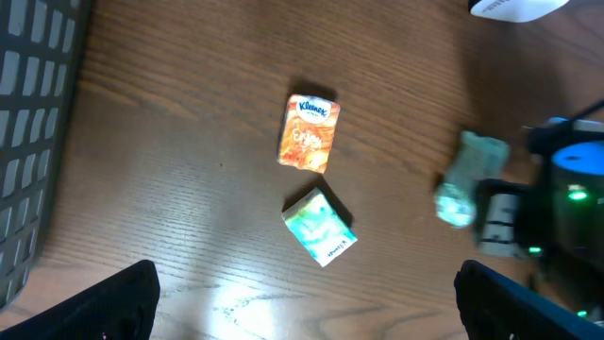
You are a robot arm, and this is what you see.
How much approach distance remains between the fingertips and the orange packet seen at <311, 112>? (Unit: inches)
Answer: about 9.2 in
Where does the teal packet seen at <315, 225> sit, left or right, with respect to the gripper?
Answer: right
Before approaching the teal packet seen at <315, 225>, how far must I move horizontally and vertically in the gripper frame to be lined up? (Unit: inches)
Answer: 0.5 in to the right; 5.0 in down
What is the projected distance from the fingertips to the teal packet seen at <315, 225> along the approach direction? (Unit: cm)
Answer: about 20.1 cm
